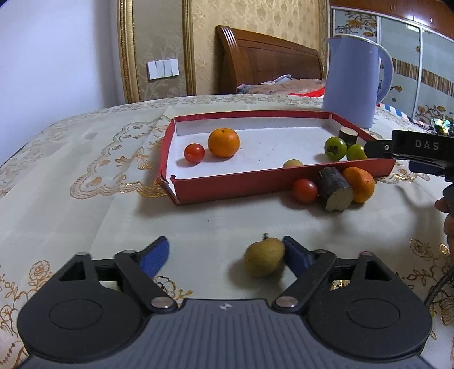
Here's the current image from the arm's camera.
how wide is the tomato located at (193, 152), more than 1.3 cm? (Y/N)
Y
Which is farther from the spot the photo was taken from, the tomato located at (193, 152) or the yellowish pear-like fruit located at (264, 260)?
The tomato
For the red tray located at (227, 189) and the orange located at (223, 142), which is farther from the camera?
The orange
